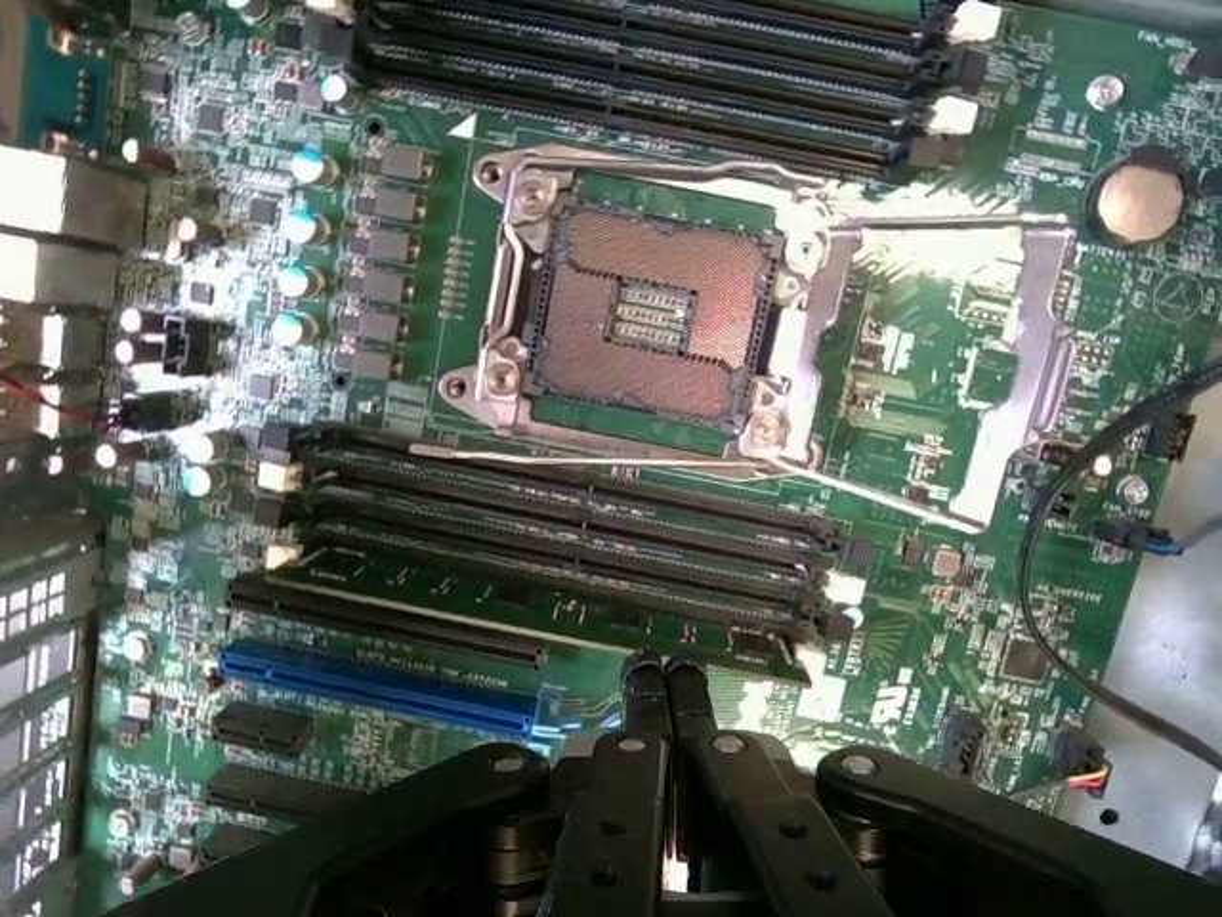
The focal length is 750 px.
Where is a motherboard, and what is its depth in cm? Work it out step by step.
Pixel: (558, 339)
Edges: (90, 459), (1203, 356)
Size in the image = sqrt((1203 - 90)^2 + (459 - 356)^2) = 1118 px
True size: about 29.2 cm
Distance = focal length * true size / size in the image = 750 * 29.2 / 1118 = 19.6 cm
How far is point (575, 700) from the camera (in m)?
0.217
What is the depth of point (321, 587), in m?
0.181
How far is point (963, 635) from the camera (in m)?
0.206
